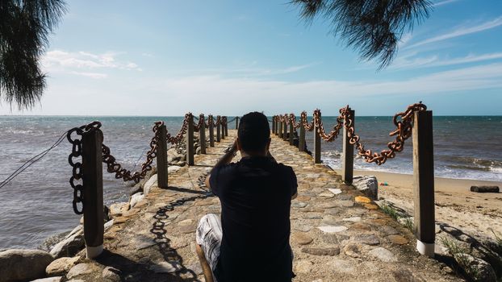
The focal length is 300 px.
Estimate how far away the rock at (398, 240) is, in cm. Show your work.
Opposite edges: (386, 238), (408, 241)
True size: about 24.6 cm
Size in the image = sqrt((408 - 386)^2 + (241 - 238)^2) = 22 px
Distance = focal length * true size / size in the image = 300 * 24.6 / 22 = 335.5 cm
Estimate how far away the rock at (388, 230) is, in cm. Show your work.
Opposite edges: (378, 230), (397, 230)
True size: about 23.8 cm
Size in the image = 397 - 378 = 19 px
Distance = focal length * true size / size in the image = 300 * 23.8 / 19 = 375.8 cm
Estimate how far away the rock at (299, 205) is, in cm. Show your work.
Opposite edges: (291, 204), (307, 204)
True size: about 26.1 cm
Size in the image = 307 - 291 = 16 px
Distance = focal length * true size / size in the image = 300 * 26.1 / 16 = 489.4 cm
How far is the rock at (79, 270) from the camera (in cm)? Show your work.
Opposite edges: (66, 275), (92, 268)
True size: about 26.0 cm
Size in the image = sqrt((92 - 66)^2 + (275 - 268)^2) = 27 px
Distance = focal length * true size / size in the image = 300 * 26.0 / 27 = 288.9 cm
